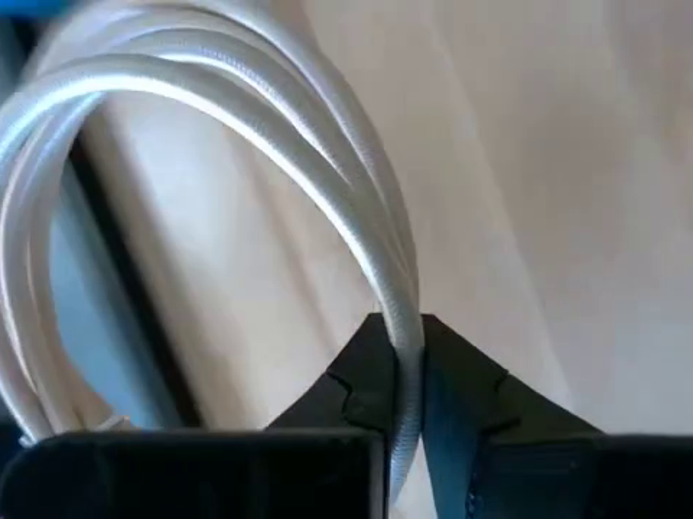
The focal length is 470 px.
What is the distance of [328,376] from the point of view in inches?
2.96

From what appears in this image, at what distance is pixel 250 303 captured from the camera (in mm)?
238

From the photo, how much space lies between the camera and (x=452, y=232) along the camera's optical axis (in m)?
0.179

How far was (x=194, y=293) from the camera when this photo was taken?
0.841 ft

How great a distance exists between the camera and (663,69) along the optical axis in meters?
0.135

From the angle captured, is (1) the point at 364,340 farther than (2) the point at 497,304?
No

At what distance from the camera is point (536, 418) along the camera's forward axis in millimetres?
60

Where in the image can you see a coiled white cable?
[188, 173]

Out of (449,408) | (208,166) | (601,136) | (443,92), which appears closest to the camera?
(449,408)

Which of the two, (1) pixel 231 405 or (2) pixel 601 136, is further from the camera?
(1) pixel 231 405

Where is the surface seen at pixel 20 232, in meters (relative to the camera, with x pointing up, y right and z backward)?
(0.006, -0.077, -0.113)

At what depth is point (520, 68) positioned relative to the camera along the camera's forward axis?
154 mm

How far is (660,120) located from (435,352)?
0.372 ft

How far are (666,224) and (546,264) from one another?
0.039 meters

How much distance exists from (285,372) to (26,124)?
0.169 metres

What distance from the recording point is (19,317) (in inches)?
4.47

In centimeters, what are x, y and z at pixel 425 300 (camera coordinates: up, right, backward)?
(-1.7, 3.2, -19.1)

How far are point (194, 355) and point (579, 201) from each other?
8.37 inches
